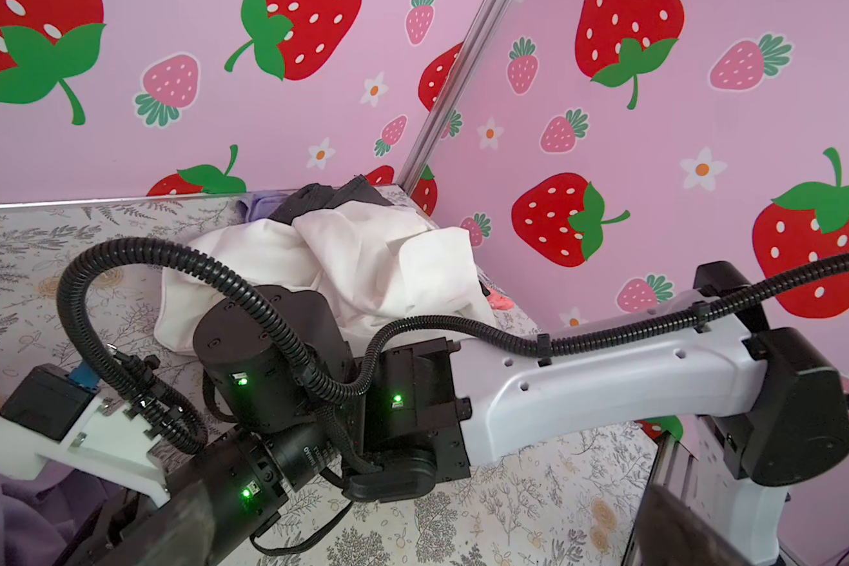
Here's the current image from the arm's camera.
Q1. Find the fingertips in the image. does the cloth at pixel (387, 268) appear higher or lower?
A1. higher

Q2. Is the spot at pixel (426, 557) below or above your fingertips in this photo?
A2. below

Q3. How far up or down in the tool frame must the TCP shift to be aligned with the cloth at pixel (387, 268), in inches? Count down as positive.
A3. 5.1

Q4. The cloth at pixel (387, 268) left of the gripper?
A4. yes

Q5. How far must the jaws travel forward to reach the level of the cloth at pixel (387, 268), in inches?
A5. 13.7

